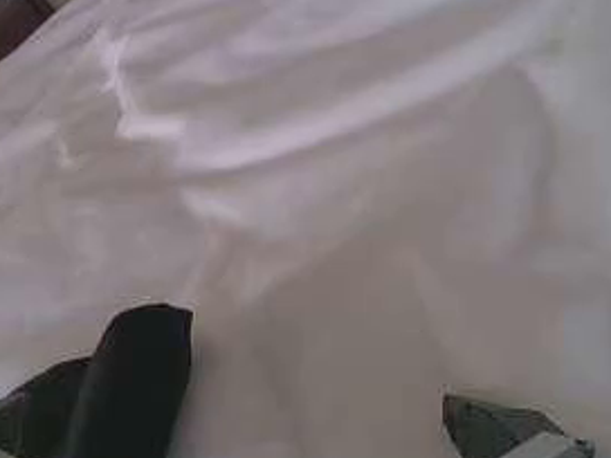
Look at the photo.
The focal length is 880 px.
Range to the shirt at (126, 373)?
Options: 28.7cm | 53.3cm | 99.1cm

28.7cm

Point (21, 279) and point (567, 248): which one is nearer to the camera?
Options: point (567, 248) | point (21, 279)

point (567, 248)

Looking at this photo, would you say point (322, 367) is nearer to the camera than point (30, 108)?
Options: Yes | No

Yes

